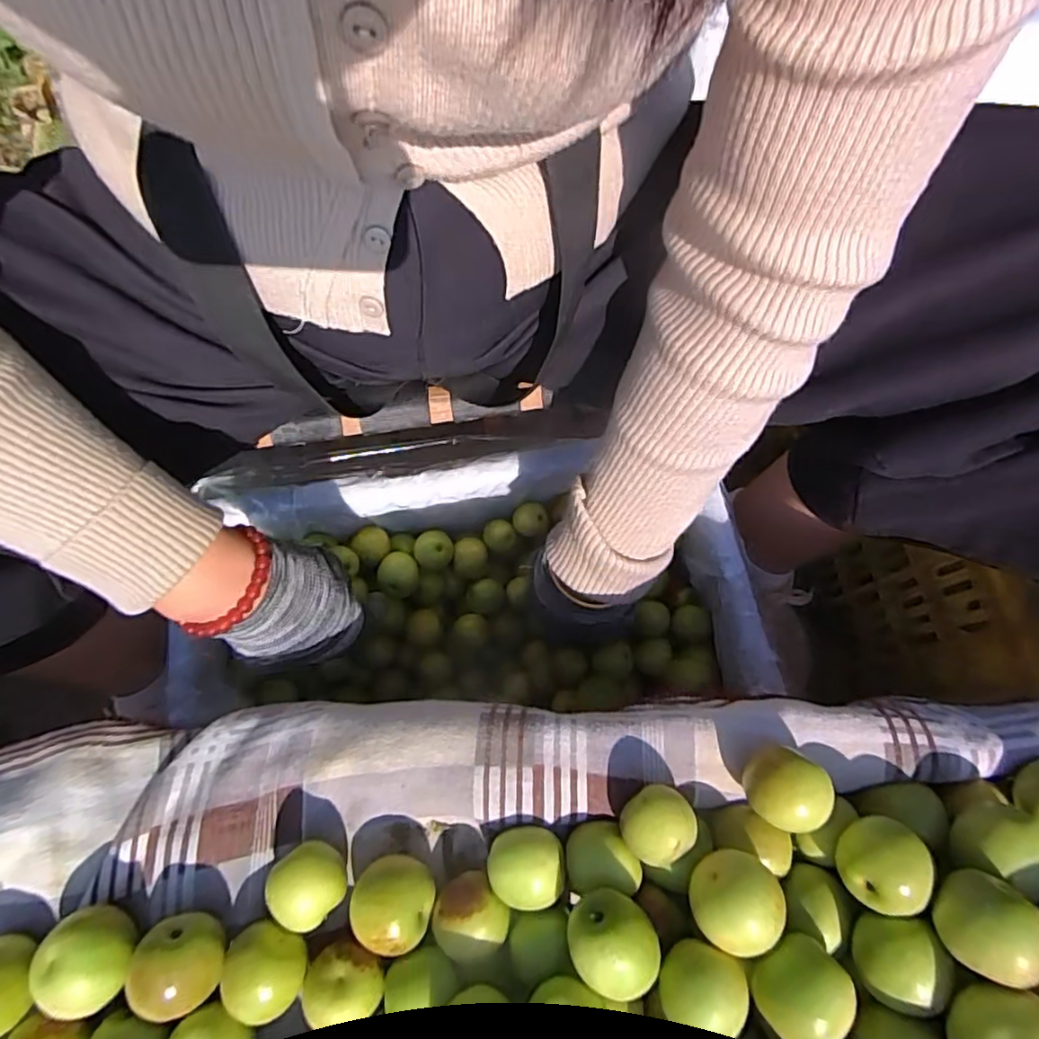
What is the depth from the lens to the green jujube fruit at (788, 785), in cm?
25.6
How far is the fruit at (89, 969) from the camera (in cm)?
25.3
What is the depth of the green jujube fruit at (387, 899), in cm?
26.2
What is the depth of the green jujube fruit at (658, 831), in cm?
25.3
